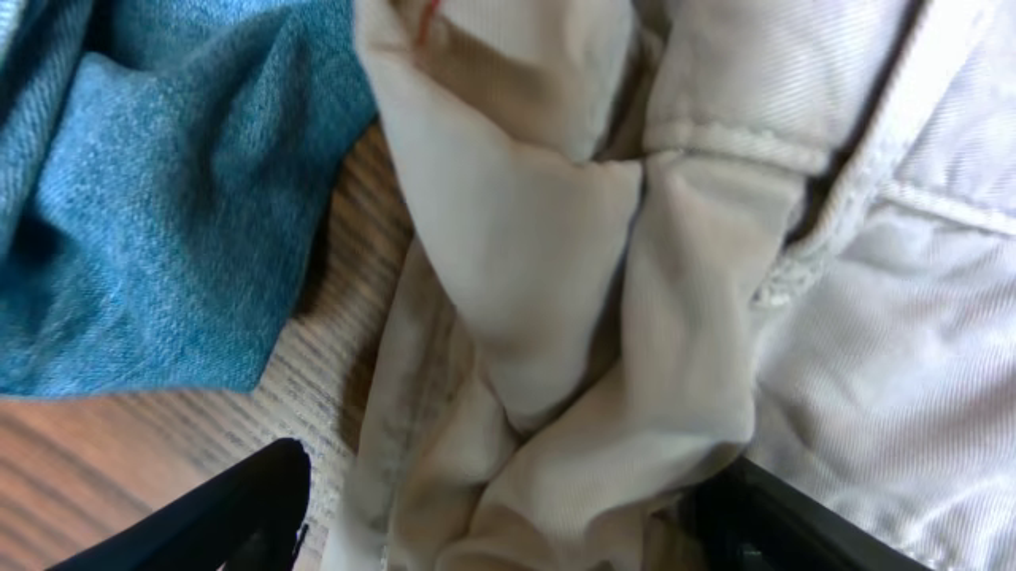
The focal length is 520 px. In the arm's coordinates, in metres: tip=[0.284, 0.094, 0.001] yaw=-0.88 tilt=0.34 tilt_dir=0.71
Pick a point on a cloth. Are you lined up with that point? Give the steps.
Cloth: at (188, 105)
Spot straight below the gripper: (504, 469)
Offset right in the image ≈ -0.046 m
Offset up in the image ≈ 0.062 m
Image right, in the arm's axes = (cos(yaw), sin(yaw)) = (cos(-0.88), sin(-0.88)) = (0.637, -0.771)
Image up, in the arm's axes = (-sin(yaw), cos(yaw)) = (0.771, 0.637)
Move = offset right × image right + offset up × image up = -0.046 × (0.637, -0.771) + 0.062 × (0.771, 0.637) = (0.019, 0.075) m
Goal = tip + move = (0.284, 0.094) + (0.019, 0.075) = (0.303, 0.169) m
Distance to move = √(0.019² + 0.075²) = 0.077 m
Lined up (within 0.02 m)? 0.077 ≥ 0.02, so no
